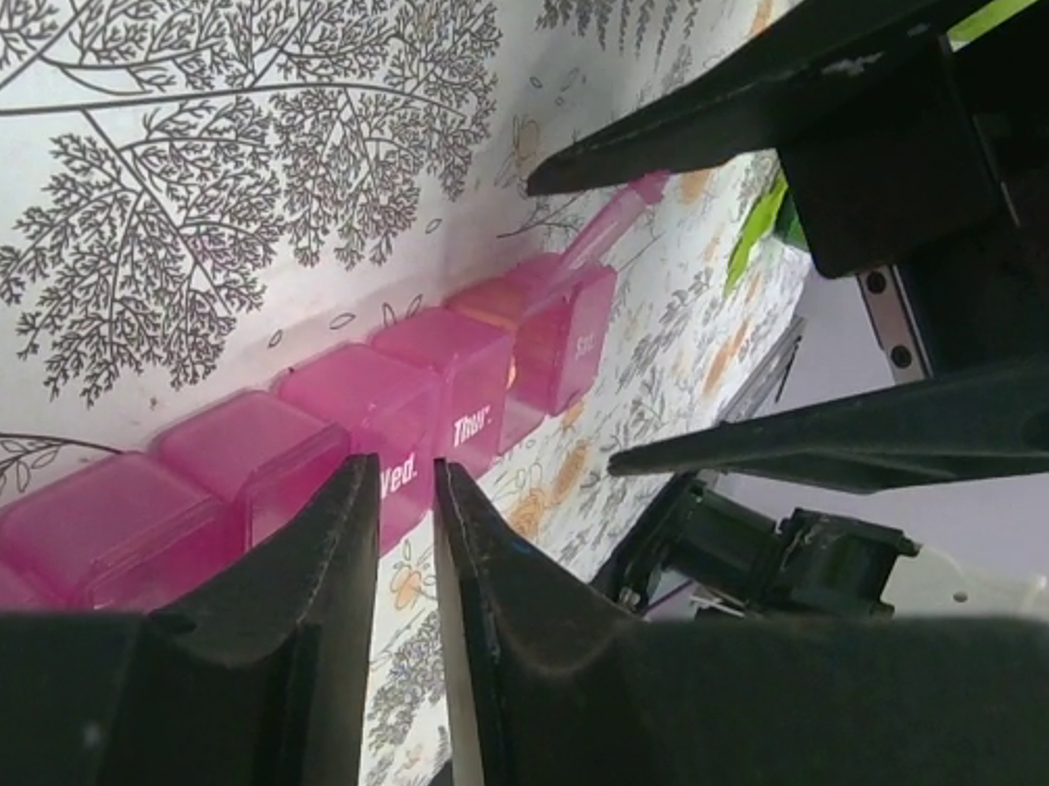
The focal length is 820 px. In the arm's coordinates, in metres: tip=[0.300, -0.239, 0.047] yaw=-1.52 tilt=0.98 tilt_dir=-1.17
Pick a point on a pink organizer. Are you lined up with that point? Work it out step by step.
Pink organizer: at (253, 451)
Going straight down, the gripper lands at: (280, 416)
Gap right in the image ≈ -0.022 m
Gap up in the image ≈ 0.013 m, after correcting for the viewing angle (in raw pixels, the point is below the landing spot)
Image right, in the arm's axes = (cos(yaw), sin(yaw)) = (cos(-1.52), sin(-1.52)) = (0.051, -0.999)
Image up, in the arm's axes = (-sin(yaw), cos(yaw)) = (0.999, 0.051)
Move = gap right · image right + gap up · image up = -0.022 · (0.051, -0.999) + 0.013 · (0.999, 0.051) = (0.012, 0.023) m
Target = tip + move = (0.300, -0.239) + (0.012, 0.023) = (0.312, -0.216) m
Length of the move = √(0.012² + 0.023²) = 0.026 m
Lined up (within 0.02 m)? 0.026 ≥ 0.02, so no
